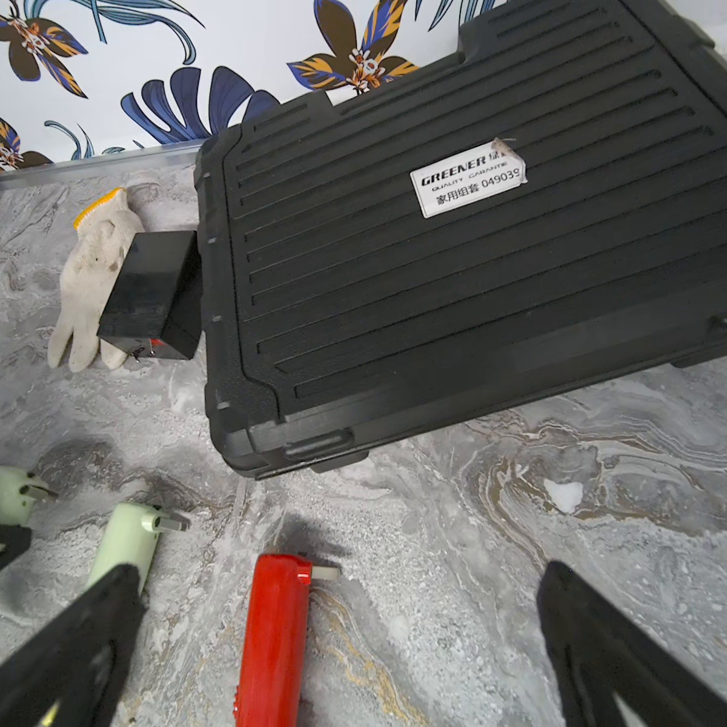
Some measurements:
I'm aiming for the black case located at (503, 270): left or right from here?
1: right 2: left
1

how far forward must the claw go to be level with the black case located at (503, 270)
1: 0.638 m 2: 0.326 m 3: 0.166 m 4: 1.250 m
3

